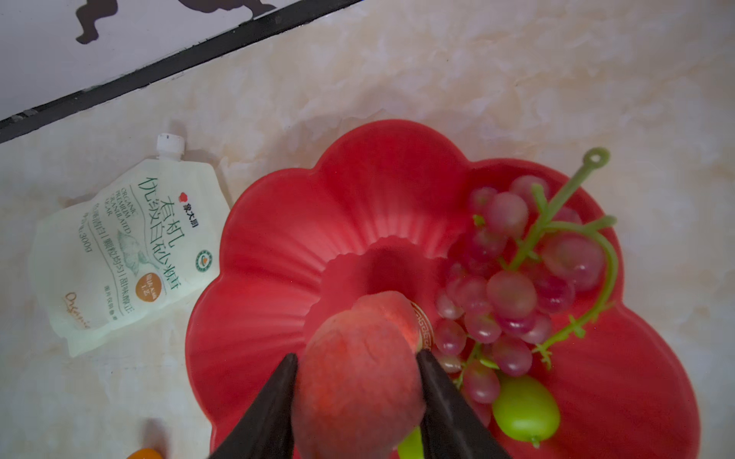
If the robot picked up the red scalloped fruit bowl at <348, 228> and carried it over to the peach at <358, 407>, would it move up or down in the image?
=> down
The peach is the target. Does the red scalloped fruit bowl at <348, 228> need to go farther from the camera or closer to it to reach it? Answer with one word.
=> closer
